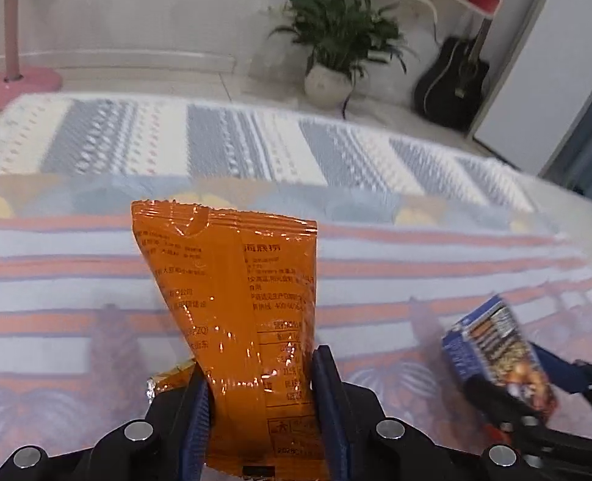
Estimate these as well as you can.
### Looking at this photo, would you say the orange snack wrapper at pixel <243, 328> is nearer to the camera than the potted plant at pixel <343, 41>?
Yep

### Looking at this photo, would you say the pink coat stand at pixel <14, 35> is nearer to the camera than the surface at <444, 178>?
Nope

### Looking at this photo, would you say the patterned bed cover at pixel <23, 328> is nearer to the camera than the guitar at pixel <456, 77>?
Yep

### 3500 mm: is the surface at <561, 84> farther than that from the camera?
Nope

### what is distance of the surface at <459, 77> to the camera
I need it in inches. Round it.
67 in

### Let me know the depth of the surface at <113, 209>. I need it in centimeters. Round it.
22 cm

